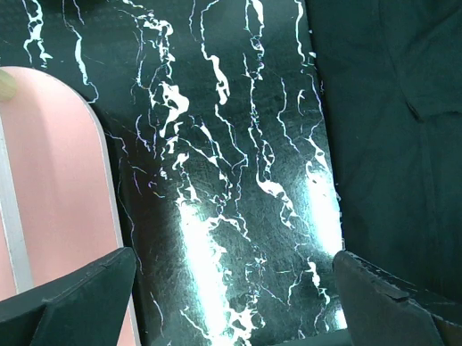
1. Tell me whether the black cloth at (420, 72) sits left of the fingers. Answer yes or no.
no
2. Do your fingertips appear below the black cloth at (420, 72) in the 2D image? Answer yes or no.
yes
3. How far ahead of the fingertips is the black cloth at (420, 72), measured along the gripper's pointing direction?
approximately 27.3 cm
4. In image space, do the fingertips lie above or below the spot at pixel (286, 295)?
above
